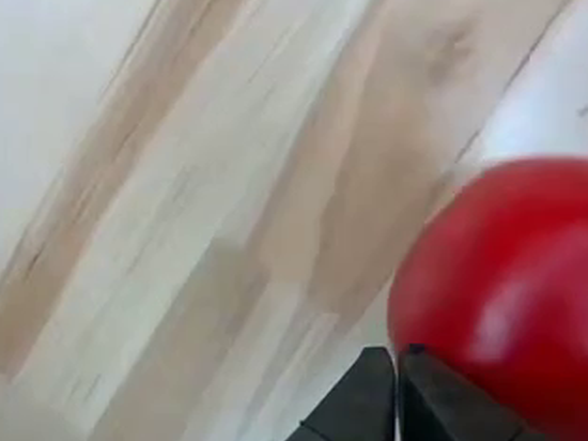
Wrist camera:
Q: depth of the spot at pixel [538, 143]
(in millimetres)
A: approximately 147 millimetres
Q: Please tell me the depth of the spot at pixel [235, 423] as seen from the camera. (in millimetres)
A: approximately 165 millimetres
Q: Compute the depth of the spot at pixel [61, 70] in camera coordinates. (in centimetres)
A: approximately 16.3 centimetres
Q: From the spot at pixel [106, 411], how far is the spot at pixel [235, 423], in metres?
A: approximately 0.037 metres
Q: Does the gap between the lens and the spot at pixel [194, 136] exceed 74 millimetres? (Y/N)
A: Y
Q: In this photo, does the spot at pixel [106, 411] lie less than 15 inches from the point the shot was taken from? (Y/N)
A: Y
